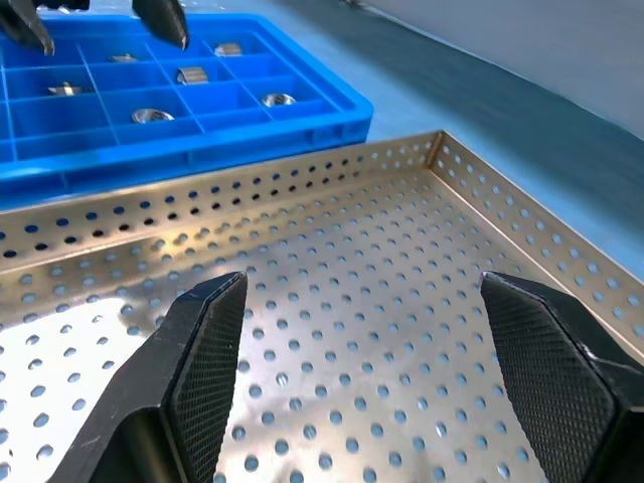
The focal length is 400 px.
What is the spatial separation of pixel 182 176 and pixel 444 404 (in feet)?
0.654

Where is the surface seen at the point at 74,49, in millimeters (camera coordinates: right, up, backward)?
(-220, 178, -356)

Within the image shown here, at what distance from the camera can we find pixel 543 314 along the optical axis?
0.247ft

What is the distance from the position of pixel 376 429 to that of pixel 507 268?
156mm

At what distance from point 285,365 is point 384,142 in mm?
199

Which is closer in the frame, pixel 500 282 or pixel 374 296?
pixel 500 282

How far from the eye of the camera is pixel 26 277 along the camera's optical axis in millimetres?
214

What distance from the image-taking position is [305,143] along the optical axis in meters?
0.287

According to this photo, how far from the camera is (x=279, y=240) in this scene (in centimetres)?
26.2

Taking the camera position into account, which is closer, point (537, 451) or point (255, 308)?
point (537, 451)

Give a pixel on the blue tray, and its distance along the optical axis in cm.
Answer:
(302, 87), 37.3 cm

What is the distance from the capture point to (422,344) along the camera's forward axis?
0.222m

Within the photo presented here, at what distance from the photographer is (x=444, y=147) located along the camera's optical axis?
13.63 inches

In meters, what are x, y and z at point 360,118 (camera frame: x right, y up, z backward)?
(0.034, 0.095, -0.299)

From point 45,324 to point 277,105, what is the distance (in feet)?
0.836

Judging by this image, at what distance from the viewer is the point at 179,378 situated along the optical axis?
0.062m

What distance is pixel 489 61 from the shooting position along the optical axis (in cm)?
61.3

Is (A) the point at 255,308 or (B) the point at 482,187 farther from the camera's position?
(B) the point at 482,187
